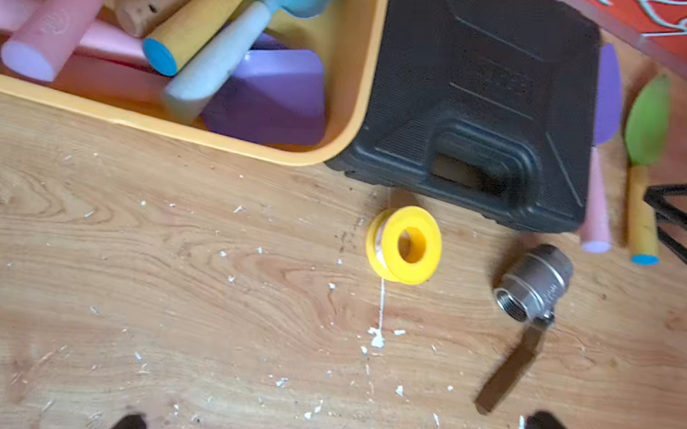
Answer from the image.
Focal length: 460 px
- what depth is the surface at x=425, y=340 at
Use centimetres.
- 40.0cm
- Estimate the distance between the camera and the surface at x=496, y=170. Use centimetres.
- 39.2cm
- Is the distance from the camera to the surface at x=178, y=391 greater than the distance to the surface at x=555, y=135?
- no
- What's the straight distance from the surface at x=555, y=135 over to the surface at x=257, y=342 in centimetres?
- 28.5cm
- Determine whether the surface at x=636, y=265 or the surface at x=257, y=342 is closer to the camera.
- the surface at x=257, y=342
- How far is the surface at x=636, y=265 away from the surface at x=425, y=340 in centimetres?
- 28.1cm
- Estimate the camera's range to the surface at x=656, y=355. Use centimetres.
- 52.1cm
